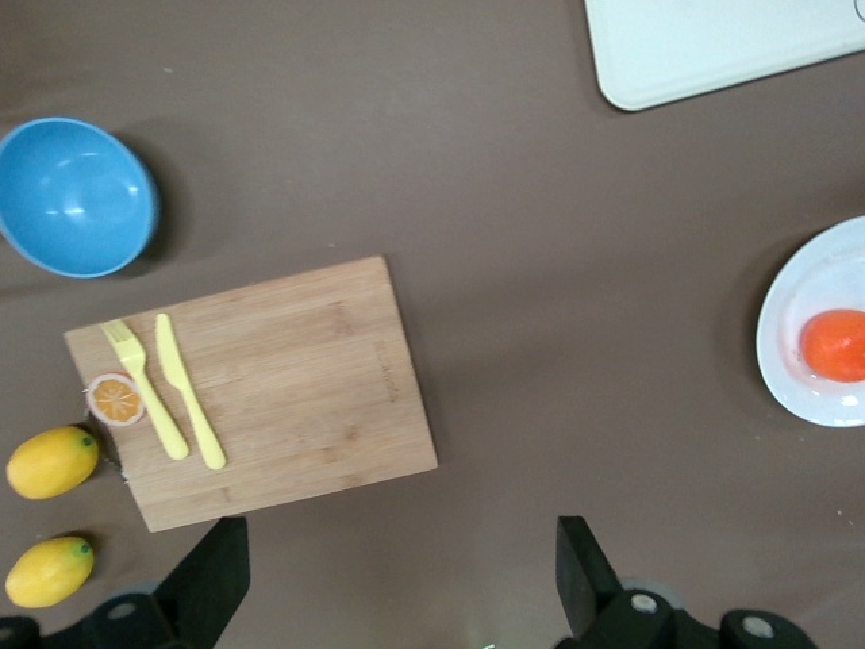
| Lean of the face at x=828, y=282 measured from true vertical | 85° |
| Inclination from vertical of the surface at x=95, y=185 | 81° |
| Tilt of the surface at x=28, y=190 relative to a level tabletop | 50° |
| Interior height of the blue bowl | 4.3 centimeters |
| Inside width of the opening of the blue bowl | 12.6 centimeters |
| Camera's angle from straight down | 13° |
